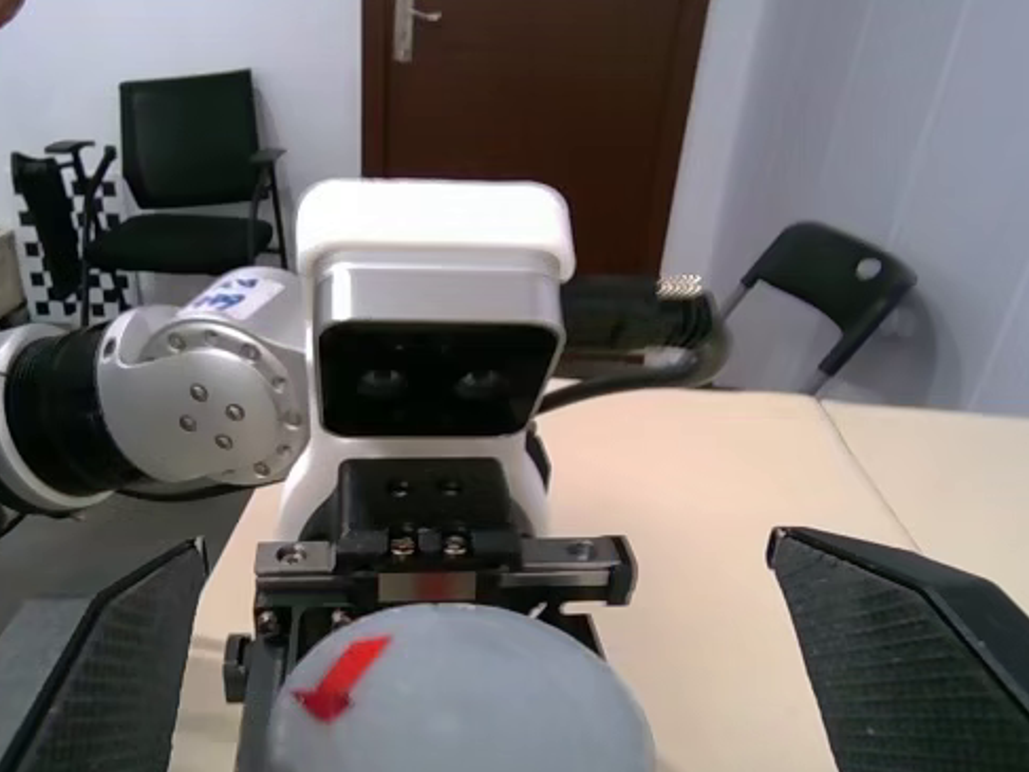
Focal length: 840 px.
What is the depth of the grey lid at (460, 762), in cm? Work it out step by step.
Actual span ≈ 4.7 cm
Endpoints: (271, 762), (653, 762)
Apparent span = 653 − 271 = 382 px
Distance = focal length × actual span ÷ apparent span = 840 × 4.7 ÷ 382 = 10.3 cm
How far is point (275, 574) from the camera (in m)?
0.156
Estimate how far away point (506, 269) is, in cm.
13.9
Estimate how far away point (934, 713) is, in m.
0.072
